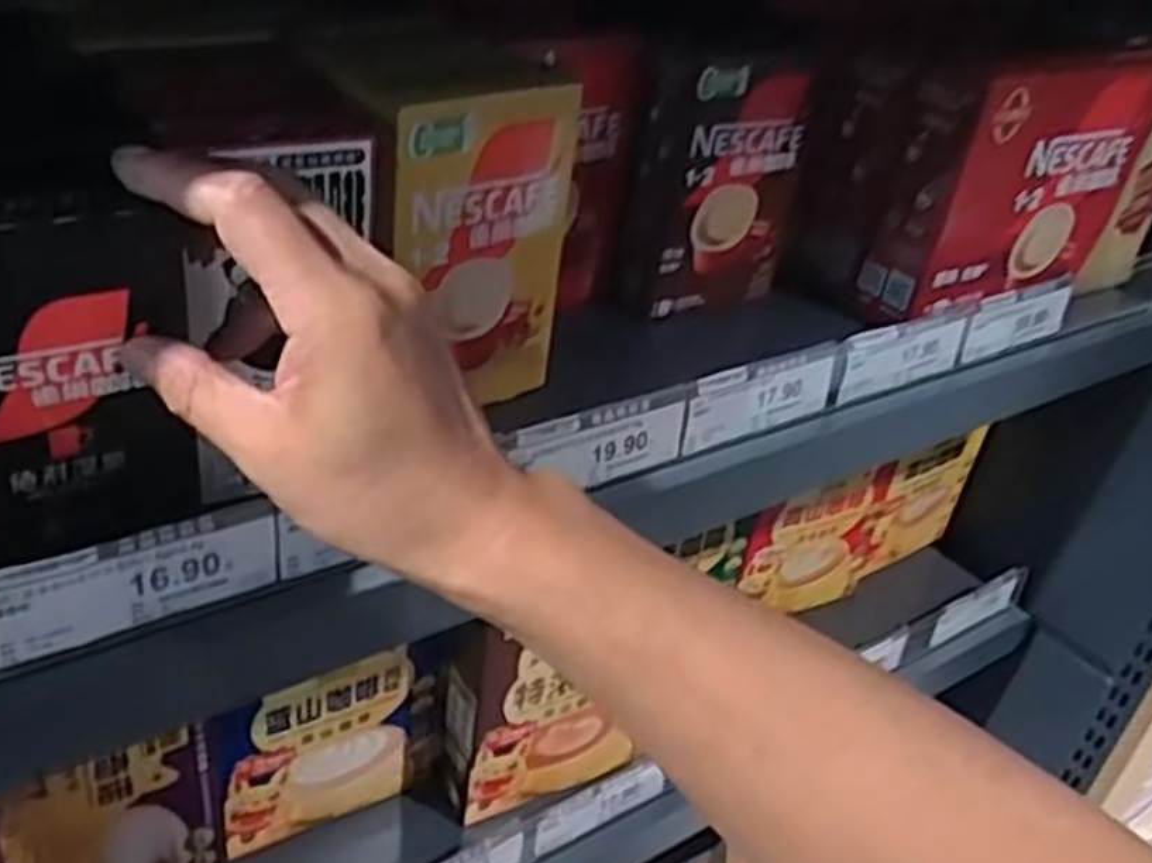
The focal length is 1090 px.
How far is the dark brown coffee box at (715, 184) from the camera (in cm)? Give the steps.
Endpoints: (741, 54), (687, 311)
True span: about 15.2 cm
Span in the image = sqrt((741 - 687)^2 + (311 - 54)^2) = 263 px
Depth = focal length * true span / span in the image = 1090 * 15.2 / 263 = 63.0 cm
